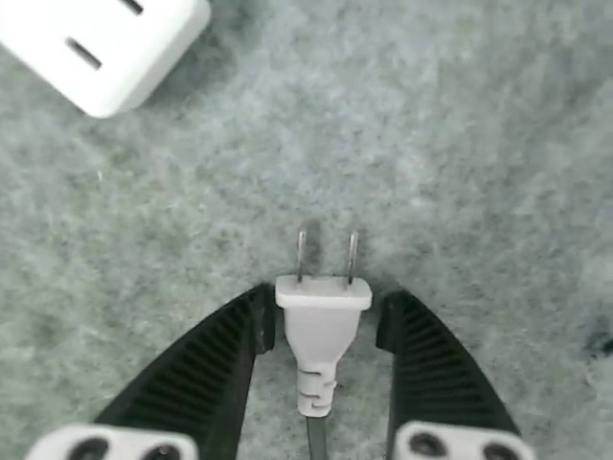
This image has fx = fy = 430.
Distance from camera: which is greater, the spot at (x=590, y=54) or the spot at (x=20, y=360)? spot at (x=20, y=360)
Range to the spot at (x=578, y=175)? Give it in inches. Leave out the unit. 4.5
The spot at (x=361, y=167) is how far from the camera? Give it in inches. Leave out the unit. 4.3
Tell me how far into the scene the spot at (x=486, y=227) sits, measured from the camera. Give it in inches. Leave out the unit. 4.6
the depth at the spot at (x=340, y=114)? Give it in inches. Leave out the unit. 4.1
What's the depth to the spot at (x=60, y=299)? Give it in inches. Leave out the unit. 4.6
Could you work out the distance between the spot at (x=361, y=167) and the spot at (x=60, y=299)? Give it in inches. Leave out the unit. 3.4
